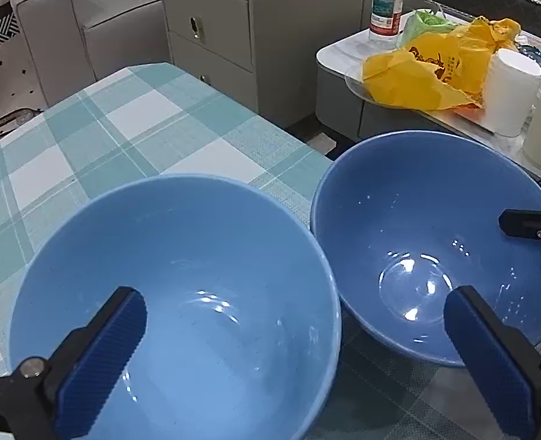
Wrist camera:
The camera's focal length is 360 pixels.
The picture puts the spot at pixel column 510, row 191 at a depth of 217 millimeters.
The checked tablecloth at column 159, row 129 lies at roughly 390 millimeters from the camera.
The camera sees the spot at pixel column 465, row 18 at a depth of 1167 millimeters.
The real-world distance between the checked tablecloth at column 159, row 129 and the spot at pixel column 121, row 37 is approximately 853 millimeters.
Of the spot at pixel column 108, row 419 and the spot at pixel column 428, row 252, nearest the camera position is the spot at pixel column 108, row 419.
The spot at pixel column 408, row 281 sits 242 millimeters from the camera.
